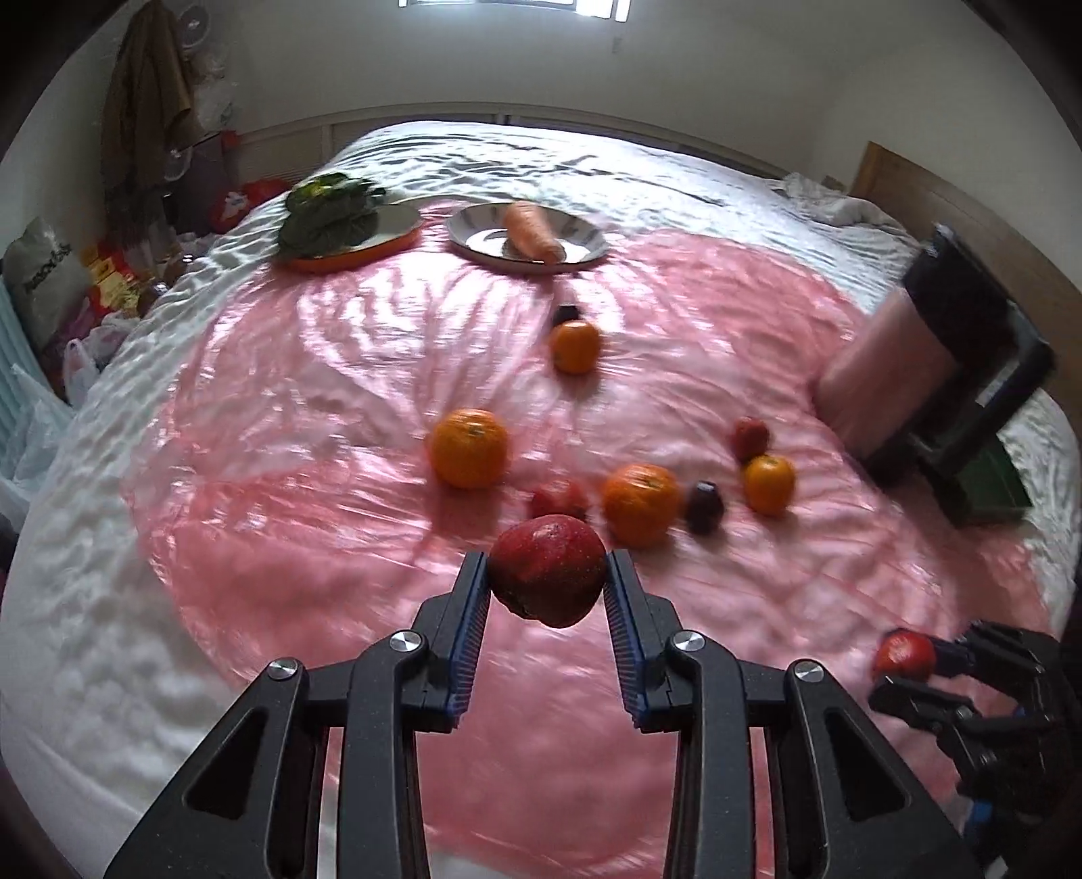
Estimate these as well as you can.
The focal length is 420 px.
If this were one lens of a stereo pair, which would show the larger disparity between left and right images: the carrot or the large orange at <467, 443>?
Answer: the large orange
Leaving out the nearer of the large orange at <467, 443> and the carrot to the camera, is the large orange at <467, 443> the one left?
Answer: no
